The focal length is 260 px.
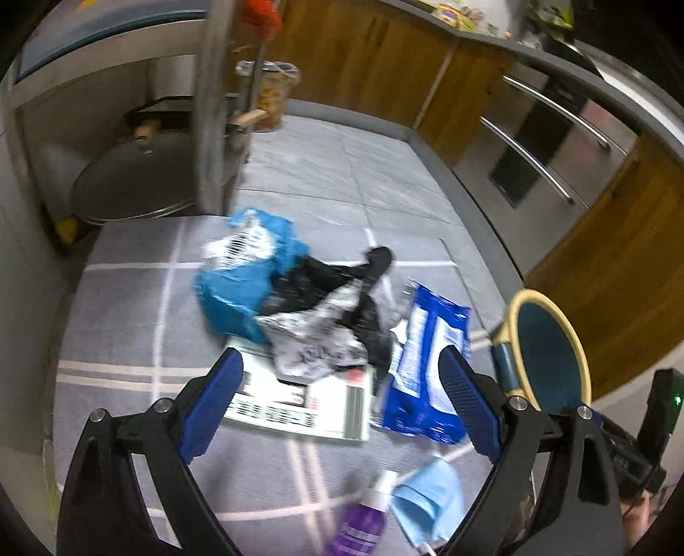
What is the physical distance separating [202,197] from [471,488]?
44.8 cm

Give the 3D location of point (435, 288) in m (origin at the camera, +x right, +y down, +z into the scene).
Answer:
(0.129, 0.009, 0.334)

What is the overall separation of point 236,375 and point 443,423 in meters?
0.18

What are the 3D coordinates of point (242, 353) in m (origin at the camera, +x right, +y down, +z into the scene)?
(-0.079, 0.059, 0.199)

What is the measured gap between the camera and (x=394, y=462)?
19.0 centimetres

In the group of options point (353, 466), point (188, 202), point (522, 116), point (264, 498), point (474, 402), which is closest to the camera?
point (474, 402)

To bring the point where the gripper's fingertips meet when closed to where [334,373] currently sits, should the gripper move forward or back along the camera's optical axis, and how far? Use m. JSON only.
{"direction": "forward", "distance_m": 0.082}

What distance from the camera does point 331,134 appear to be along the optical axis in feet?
3.66

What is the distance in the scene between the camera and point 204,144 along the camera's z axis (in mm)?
224

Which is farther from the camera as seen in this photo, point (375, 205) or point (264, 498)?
point (375, 205)

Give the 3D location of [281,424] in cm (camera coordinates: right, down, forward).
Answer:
(-4.3, 10.8, 17.4)

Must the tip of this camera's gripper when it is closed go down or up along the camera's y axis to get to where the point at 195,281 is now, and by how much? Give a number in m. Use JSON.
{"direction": "up", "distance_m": 0.034}

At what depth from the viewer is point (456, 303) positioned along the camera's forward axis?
1.077ft

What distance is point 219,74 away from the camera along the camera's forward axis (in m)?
0.17

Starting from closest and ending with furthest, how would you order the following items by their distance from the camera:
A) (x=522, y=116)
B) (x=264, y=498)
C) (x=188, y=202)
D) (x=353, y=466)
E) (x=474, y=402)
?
(x=474, y=402)
(x=264, y=498)
(x=353, y=466)
(x=188, y=202)
(x=522, y=116)

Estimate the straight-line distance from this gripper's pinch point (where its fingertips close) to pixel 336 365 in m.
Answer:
0.08

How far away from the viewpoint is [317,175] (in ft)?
2.80

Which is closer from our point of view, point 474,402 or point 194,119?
point 474,402

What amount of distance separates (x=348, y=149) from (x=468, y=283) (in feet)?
2.50

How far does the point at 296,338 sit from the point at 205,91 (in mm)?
241

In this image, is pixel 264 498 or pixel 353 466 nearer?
pixel 264 498

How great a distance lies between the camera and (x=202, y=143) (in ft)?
0.73

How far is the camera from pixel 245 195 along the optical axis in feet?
2.25

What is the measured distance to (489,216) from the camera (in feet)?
2.69

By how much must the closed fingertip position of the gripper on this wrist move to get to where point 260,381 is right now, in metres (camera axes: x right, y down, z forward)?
(-0.061, 0.044, 0.059)

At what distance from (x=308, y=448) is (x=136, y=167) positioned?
471mm

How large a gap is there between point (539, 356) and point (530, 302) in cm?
14.9
